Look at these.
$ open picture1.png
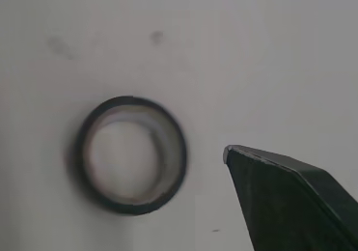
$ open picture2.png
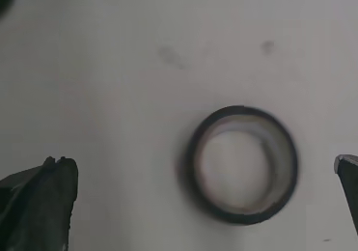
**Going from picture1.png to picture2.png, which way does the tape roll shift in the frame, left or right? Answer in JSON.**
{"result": "right"}

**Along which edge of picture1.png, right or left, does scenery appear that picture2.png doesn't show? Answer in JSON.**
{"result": "right"}

